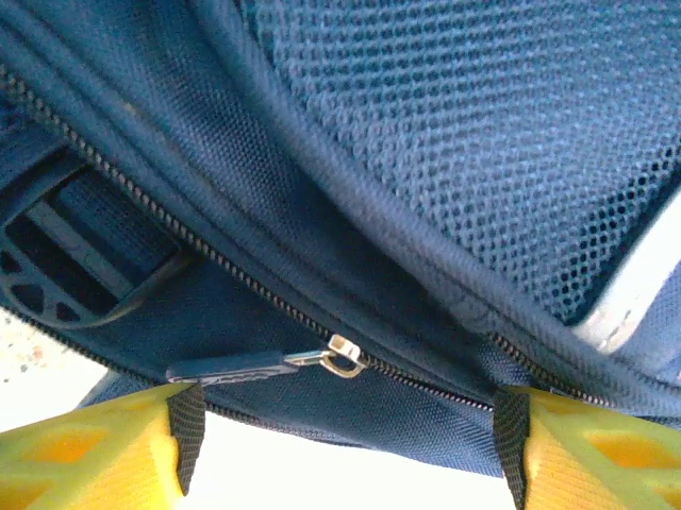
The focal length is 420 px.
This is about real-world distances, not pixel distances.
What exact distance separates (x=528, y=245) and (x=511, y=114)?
0.023m

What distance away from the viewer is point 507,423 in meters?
0.087

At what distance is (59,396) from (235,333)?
68 millimetres

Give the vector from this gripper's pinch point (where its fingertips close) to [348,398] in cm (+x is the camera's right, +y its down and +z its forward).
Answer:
(0.1, 0.3, 1.2)

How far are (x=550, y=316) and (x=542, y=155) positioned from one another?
0.094ft

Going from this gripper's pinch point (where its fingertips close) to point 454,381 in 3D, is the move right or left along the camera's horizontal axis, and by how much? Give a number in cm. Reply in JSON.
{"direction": "right", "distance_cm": 2.4}

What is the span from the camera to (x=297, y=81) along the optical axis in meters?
0.065

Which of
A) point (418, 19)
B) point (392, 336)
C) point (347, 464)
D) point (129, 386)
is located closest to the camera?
point (418, 19)

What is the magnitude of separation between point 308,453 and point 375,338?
0.286ft

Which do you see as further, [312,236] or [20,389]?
[20,389]

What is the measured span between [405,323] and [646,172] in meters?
0.052

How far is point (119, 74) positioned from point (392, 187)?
51 millimetres

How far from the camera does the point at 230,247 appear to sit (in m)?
0.082

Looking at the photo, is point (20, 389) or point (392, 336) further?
point (20, 389)

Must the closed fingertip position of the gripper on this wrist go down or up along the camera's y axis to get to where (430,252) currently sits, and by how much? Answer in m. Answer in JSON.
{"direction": "up", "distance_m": 0.035}

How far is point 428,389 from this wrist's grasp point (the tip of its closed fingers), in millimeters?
21

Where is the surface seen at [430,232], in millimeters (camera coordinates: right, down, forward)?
(15, -4, 70)

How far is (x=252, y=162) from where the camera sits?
0.248ft

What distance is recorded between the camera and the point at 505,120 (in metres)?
0.069

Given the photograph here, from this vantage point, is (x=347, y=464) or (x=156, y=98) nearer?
(x=156, y=98)

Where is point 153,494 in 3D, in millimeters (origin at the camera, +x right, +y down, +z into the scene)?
(-33, 43, 73)

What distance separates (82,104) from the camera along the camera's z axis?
2.83 inches

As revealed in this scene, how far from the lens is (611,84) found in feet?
0.233

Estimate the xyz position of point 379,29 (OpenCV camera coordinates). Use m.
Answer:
(0.006, -0.036, 0.065)

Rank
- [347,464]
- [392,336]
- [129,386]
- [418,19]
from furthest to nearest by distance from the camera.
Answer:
[347,464] > [129,386] > [392,336] > [418,19]

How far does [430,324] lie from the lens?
0.287ft

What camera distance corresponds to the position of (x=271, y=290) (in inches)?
3.36
